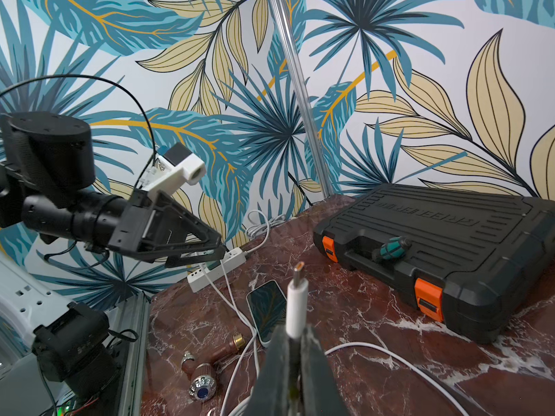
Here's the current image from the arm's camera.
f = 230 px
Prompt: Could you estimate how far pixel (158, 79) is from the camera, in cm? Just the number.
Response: 67.7

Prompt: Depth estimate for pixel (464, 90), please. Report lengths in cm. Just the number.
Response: 43.2

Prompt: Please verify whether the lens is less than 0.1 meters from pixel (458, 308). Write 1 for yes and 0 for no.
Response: 0

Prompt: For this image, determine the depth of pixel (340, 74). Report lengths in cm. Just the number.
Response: 68.6

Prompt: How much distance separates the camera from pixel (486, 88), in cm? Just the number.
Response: 40.2

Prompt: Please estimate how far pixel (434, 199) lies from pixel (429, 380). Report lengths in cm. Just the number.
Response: 33.6

